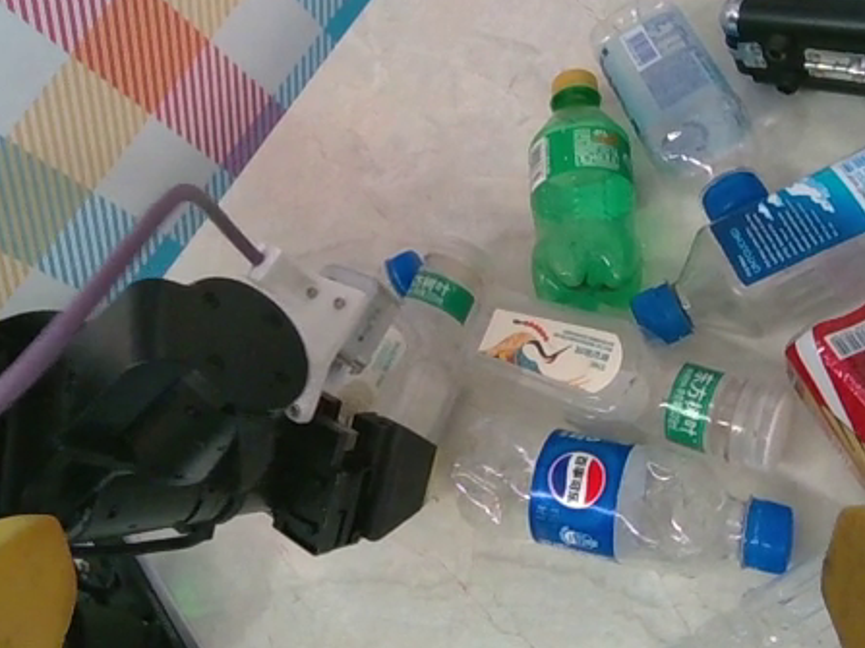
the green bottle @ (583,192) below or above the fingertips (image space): Above
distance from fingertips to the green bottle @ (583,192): 14in
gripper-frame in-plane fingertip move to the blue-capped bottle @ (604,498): Right by 3in and down by 7in
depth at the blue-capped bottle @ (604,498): 13in
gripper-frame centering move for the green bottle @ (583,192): Right by 3in and down by 3in
